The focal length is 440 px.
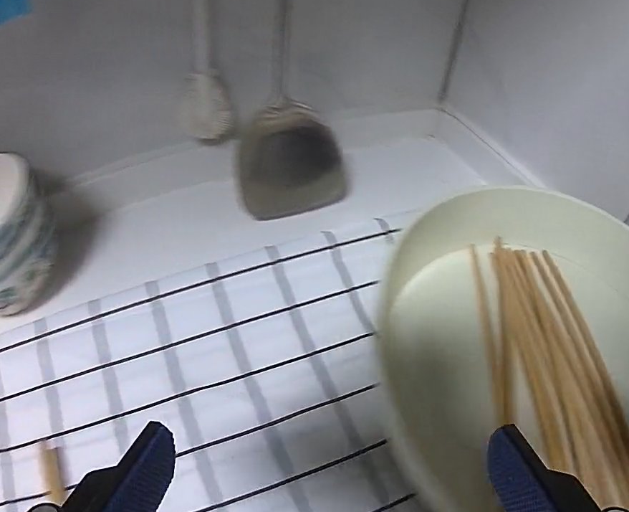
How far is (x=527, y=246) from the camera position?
0.347 metres

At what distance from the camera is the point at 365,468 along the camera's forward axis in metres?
0.244

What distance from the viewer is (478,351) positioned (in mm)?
279

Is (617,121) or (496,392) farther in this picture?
(617,121)

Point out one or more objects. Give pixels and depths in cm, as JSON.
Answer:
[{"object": "metal spatula", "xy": [289, 167], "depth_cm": 35.4}, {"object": "checked cloth", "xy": [225, 346], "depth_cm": 29.6}, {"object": "chopsticks", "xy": [547, 346], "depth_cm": 28.3}, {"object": "brush", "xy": [207, 106], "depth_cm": 36.1}]

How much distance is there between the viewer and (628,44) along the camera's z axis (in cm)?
25.7

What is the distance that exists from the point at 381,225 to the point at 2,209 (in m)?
0.298

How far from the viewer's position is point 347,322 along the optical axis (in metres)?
0.316

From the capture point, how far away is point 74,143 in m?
0.341

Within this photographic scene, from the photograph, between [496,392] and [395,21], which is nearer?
[496,392]

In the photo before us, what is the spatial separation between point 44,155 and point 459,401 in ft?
1.270

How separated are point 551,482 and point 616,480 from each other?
227 millimetres

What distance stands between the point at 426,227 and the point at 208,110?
0.212 meters

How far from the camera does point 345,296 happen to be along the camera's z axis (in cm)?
32.9

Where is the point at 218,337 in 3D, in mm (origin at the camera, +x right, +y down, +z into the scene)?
(-67, 56, 299)

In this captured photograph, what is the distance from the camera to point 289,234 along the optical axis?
0.382 m

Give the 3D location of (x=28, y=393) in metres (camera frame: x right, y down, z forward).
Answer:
(-0.207, 0.091, 0.255)

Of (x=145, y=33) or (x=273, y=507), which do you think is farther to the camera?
(x=145, y=33)
